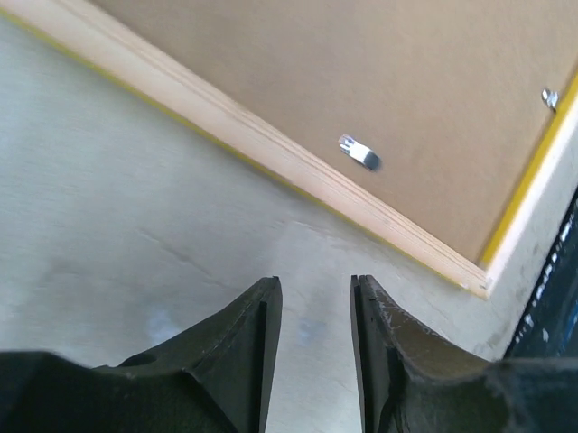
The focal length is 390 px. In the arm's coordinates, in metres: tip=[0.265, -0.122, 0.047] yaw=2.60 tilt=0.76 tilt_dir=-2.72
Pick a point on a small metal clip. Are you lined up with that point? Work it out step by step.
Small metal clip: at (355, 149)
Where the gripper would land if lowered vertically: (283, 258)
Gap right in the image: about 0.033 m
Gap up in the image: about 0.049 m
Image right, in the arm's axes = (cos(yaw), sin(yaw)) = (cos(2.60), sin(2.60)) = (-0.857, 0.516)
Image up, in the arm's axes = (-sin(yaw), cos(yaw)) = (-0.516, -0.857)
Move = gap right * image right + gap up * image up = 0.033 * (-0.857, 0.516) + 0.049 * (-0.516, -0.857) = (-0.054, -0.025) m
Target = tip + move = (0.265, -0.122) + (-0.054, -0.025) = (0.211, -0.147) m
Length of the move = sqrt((-0.054)^2 + (-0.025)^2) = 0.060 m
Lined up (within 0.02 m)? 0.060 >= 0.02, so no
